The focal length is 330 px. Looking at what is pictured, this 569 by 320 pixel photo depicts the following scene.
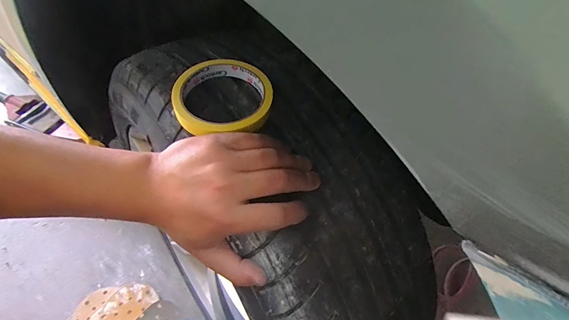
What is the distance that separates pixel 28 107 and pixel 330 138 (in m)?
1.228

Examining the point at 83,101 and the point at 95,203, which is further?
the point at 83,101

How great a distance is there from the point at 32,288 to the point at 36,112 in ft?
1.982

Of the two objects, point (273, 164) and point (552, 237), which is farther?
point (273, 164)

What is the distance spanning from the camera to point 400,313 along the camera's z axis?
328 millimetres

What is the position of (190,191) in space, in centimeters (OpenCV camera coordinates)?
(-7.1, 2.4, 24.8)

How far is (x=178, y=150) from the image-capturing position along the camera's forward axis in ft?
0.898

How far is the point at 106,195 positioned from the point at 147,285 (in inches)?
29.42

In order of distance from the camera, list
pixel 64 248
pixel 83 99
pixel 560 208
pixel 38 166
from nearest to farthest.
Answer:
pixel 560 208
pixel 38 166
pixel 83 99
pixel 64 248

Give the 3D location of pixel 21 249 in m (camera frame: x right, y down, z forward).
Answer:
(-0.783, 0.266, 0.975)

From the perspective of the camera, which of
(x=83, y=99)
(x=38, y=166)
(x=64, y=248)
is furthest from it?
(x=64, y=248)

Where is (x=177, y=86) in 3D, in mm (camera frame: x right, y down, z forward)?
(-101, -69, 309)

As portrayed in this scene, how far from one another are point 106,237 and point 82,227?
86 mm

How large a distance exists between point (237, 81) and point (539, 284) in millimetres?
294

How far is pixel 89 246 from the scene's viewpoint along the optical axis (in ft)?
3.327

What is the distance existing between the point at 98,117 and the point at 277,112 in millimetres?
735

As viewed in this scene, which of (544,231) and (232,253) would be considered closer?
(544,231)

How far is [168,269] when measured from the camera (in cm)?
96.2

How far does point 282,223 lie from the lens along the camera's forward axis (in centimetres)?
25.5

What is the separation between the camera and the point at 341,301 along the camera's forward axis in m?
0.294

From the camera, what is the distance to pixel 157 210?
0.862 feet

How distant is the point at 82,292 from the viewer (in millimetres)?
890

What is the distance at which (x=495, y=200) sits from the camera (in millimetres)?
121
